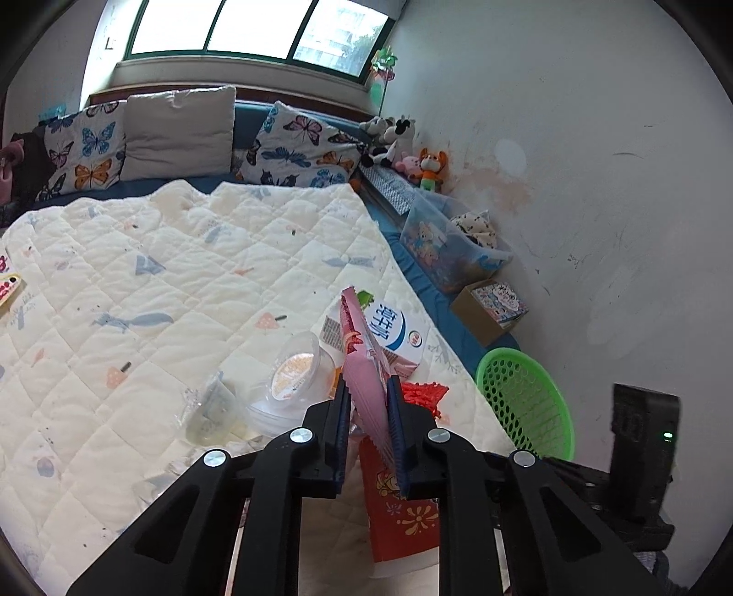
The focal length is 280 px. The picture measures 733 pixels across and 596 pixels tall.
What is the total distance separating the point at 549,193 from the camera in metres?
0.87

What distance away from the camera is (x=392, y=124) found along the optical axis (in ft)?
4.76

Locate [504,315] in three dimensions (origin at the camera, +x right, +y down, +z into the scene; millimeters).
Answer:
(517, 13, 959)

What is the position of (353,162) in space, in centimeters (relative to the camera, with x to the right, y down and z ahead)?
(-6.8, -84.5, 143.9)

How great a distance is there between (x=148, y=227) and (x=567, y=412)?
0.81 metres

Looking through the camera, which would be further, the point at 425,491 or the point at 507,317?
the point at 507,317

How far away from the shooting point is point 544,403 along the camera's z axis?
1.600 ft

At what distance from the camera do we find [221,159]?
1.12 meters

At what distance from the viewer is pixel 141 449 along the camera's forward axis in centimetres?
15.4

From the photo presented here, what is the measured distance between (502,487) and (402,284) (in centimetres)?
39.3

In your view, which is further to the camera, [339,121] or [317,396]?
[339,121]

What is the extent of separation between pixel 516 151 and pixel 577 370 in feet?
3.07

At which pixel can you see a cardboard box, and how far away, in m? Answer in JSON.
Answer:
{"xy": [490, 307], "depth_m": 0.985}

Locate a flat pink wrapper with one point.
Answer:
[361,358]

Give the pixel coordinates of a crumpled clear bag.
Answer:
[211,407]

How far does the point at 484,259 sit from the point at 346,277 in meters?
0.72

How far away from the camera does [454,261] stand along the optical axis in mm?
995

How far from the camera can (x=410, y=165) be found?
135.3 centimetres

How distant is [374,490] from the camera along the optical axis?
0.17 metres

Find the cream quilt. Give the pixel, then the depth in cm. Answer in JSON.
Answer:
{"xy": [183, 274], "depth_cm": 29.1}

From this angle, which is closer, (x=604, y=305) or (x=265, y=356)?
(x=265, y=356)

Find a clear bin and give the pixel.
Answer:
(453, 247)
